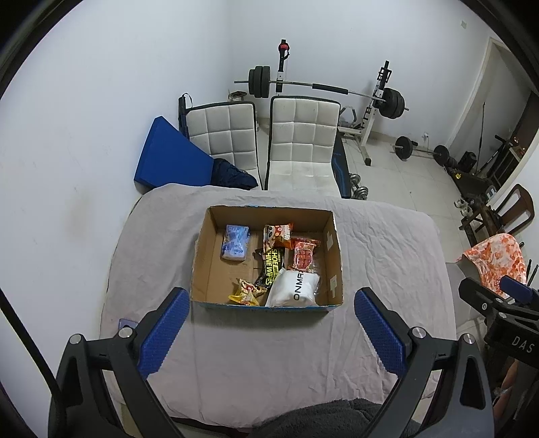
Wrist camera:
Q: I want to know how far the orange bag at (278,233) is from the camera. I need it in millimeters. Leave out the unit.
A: 517
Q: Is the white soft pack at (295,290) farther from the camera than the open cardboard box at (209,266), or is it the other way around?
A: open cardboard box
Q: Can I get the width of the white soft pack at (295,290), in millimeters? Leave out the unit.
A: 104
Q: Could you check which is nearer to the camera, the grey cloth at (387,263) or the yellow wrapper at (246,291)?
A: yellow wrapper
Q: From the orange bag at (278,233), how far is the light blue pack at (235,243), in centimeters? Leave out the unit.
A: 11.4
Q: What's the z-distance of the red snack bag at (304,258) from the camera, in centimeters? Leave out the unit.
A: 51.9
